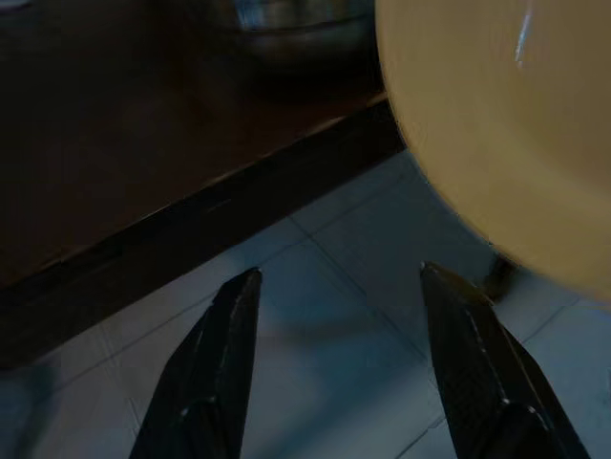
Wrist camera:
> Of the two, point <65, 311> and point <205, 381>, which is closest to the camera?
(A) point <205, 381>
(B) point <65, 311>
A
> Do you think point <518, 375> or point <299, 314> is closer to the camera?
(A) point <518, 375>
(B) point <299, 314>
A
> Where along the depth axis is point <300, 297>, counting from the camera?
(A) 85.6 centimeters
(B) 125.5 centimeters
A
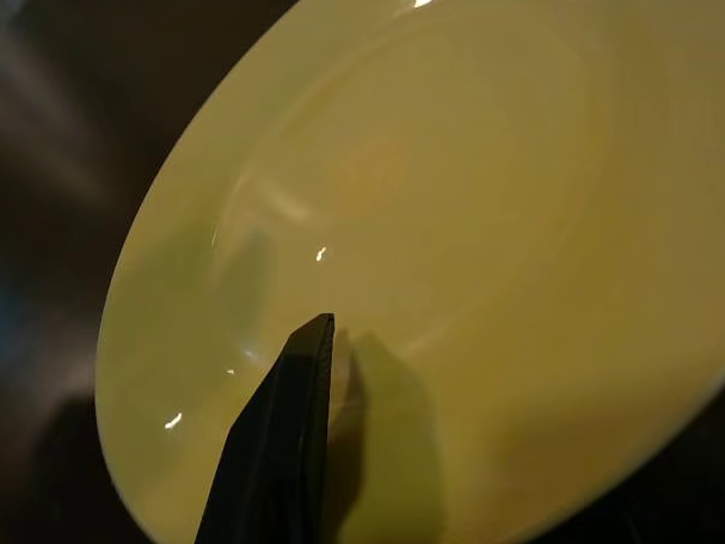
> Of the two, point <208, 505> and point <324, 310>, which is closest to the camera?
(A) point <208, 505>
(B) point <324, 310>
A
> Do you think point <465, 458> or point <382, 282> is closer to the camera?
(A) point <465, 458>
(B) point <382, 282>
A
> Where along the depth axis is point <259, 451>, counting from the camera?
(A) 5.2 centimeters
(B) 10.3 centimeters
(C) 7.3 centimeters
C
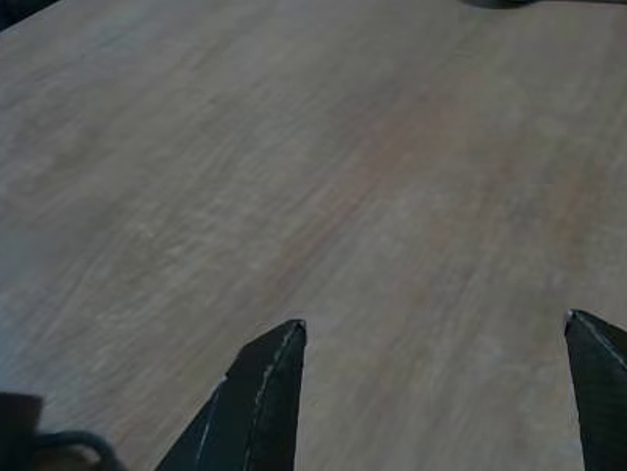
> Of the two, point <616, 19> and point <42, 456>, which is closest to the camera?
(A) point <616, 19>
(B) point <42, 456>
B
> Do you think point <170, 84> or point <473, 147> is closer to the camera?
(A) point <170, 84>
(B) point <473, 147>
B
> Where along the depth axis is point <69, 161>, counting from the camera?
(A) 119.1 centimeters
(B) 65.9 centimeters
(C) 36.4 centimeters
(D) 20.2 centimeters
C
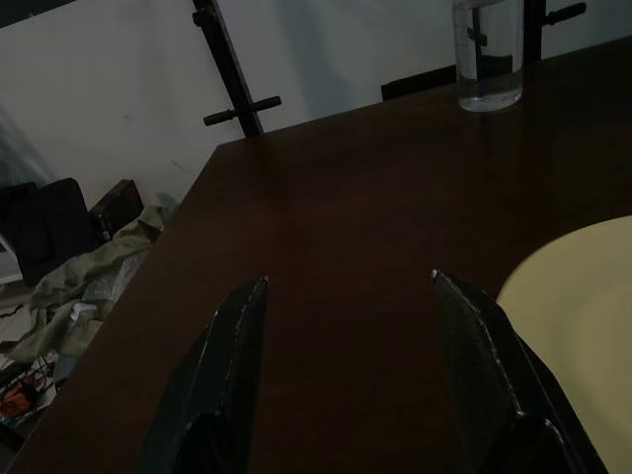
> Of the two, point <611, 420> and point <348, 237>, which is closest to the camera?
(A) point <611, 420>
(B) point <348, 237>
A
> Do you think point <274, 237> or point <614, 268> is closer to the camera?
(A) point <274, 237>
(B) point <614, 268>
B
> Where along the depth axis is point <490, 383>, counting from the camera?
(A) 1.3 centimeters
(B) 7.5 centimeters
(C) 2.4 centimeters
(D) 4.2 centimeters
B
